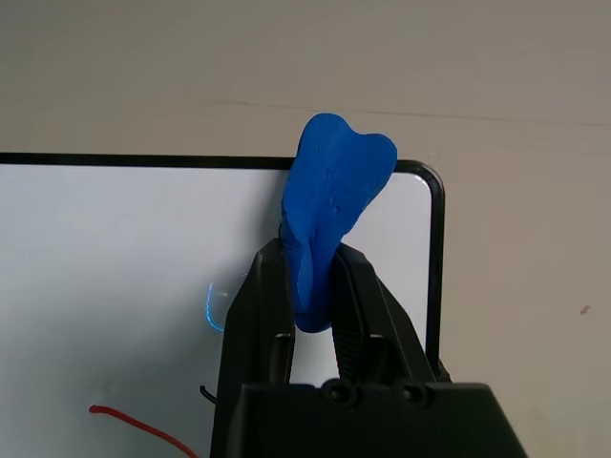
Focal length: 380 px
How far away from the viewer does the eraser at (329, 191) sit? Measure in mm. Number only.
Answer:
129
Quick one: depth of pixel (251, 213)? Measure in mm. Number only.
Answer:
180
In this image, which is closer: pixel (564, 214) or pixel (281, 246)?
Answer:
pixel (281, 246)
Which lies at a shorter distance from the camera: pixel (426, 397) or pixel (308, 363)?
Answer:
pixel (426, 397)
